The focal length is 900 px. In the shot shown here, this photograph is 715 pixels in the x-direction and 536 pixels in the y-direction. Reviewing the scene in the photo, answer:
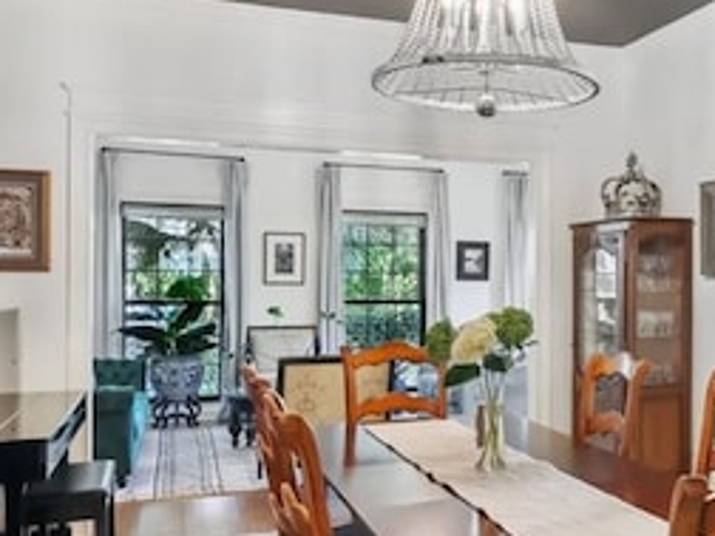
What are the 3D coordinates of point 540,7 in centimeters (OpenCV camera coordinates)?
(53, -76, 258)

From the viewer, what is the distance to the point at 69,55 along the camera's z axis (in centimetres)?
491

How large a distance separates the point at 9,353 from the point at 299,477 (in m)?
3.17

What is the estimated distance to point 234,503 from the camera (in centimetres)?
542

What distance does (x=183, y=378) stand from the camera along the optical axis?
8.45 metres

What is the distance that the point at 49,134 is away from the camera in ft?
16.0

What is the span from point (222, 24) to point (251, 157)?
14.3 ft

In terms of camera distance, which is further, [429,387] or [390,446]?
[429,387]

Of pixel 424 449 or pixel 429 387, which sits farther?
pixel 429 387

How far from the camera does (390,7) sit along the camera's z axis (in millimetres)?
4880

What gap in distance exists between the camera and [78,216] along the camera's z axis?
490 centimetres

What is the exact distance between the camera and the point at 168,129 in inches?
196

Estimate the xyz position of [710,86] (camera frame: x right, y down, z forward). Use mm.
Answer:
(1844, -964, 4460)

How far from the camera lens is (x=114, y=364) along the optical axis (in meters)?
7.36

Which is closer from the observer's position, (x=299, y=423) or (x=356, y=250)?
(x=299, y=423)

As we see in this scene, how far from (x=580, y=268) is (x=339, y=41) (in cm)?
192

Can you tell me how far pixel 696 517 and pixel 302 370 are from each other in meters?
4.88

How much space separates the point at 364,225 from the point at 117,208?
2323 mm

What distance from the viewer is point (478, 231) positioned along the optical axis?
9.90 m

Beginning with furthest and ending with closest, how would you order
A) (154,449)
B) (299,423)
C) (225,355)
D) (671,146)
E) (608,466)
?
(225,355) > (154,449) > (671,146) > (608,466) > (299,423)

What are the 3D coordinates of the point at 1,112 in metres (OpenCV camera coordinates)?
(-1.62, -0.74, 4.85)

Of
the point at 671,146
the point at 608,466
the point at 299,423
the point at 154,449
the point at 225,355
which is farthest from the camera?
the point at 225,355

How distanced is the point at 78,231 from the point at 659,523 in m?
3.63
